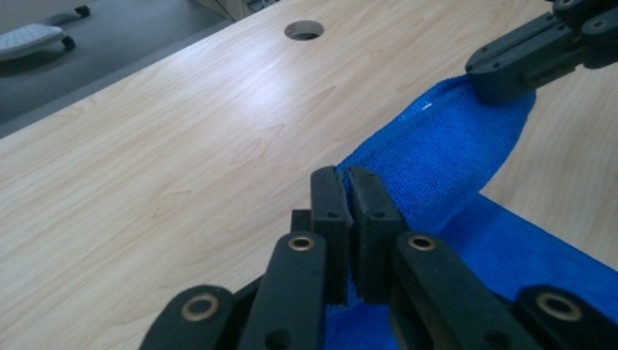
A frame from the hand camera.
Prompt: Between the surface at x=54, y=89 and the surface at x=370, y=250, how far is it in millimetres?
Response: ~1684mm

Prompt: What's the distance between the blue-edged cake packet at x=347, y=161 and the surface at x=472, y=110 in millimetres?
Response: Not in frame

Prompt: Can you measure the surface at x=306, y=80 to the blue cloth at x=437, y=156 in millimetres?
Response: ~219mm

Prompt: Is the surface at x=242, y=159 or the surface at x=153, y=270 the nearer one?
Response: The surface at x=153, y=270

